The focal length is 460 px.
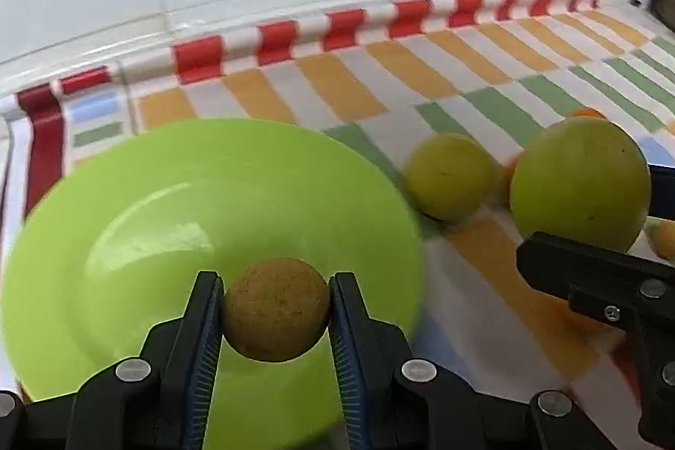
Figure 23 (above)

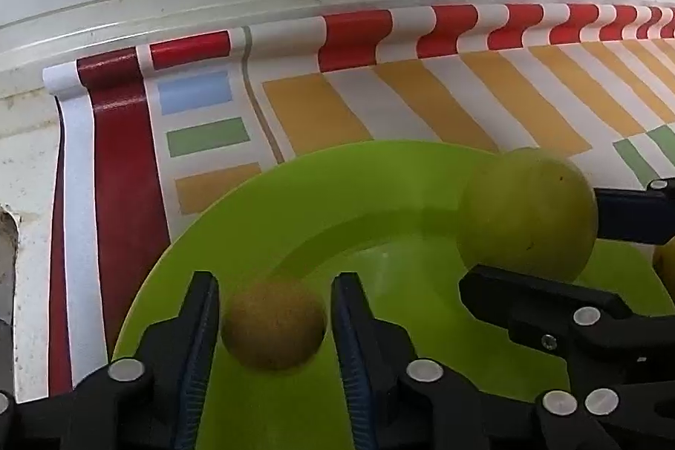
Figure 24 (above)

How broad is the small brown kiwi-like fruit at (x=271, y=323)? Looks like 1.0 inches.
